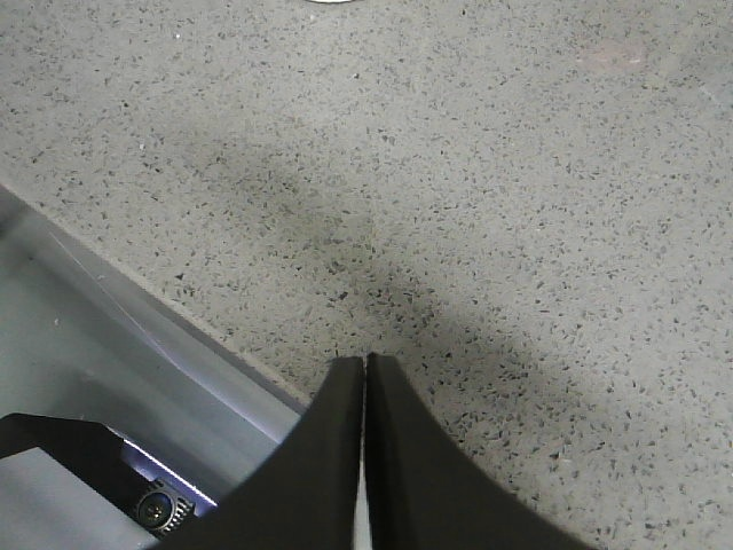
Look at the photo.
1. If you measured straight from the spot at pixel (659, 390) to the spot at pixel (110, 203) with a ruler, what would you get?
9.1in
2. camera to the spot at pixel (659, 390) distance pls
8.5in
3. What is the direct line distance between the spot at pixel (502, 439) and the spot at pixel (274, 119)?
6.6in
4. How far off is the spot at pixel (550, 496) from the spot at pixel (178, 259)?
6.5in
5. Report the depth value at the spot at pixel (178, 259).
8.9in
